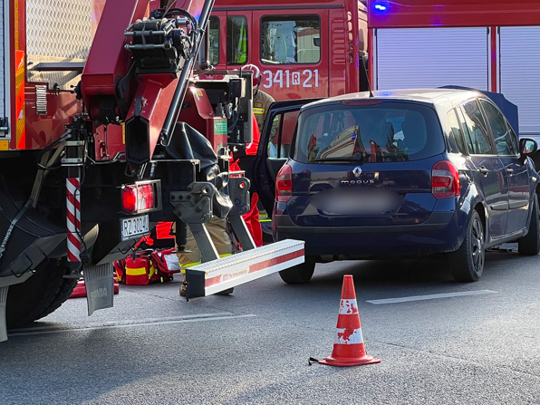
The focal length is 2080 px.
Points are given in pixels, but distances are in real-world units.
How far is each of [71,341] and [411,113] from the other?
4992mm

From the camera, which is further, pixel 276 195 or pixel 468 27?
pixel 468 27

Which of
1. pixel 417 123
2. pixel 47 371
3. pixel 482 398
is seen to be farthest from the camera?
pixel 417 123

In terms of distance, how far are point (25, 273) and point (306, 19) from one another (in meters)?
18.0

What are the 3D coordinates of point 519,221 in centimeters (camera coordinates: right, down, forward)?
(261, 20, 2172)

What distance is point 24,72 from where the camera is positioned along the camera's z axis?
501 inches

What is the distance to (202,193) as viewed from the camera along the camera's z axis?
13673mm

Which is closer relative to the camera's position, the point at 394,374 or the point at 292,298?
the point at 394,374

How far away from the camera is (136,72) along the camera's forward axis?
13047 mm

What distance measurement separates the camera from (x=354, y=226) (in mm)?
18103

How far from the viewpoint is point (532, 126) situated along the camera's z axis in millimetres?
28579

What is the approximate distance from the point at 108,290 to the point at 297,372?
271cm

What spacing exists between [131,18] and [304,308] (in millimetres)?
4360

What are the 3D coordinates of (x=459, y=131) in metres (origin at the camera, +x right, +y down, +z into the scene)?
(1.76, -0.65, 19.20)

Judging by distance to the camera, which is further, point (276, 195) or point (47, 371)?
point (276, 195)

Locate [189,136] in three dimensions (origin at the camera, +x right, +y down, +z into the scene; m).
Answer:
(-0.55, -0.45, 14.23)

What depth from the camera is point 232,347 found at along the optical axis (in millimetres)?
13785

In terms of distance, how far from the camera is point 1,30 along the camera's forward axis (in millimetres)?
12601

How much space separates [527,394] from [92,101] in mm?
3681

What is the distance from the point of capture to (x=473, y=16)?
2923 cm

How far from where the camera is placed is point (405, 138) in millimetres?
18378

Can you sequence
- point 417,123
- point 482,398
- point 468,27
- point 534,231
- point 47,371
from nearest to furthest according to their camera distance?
point 482,398 → point 47,371 → point 417,123 → point 534,231 → point 468,27

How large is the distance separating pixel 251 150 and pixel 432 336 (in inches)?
293
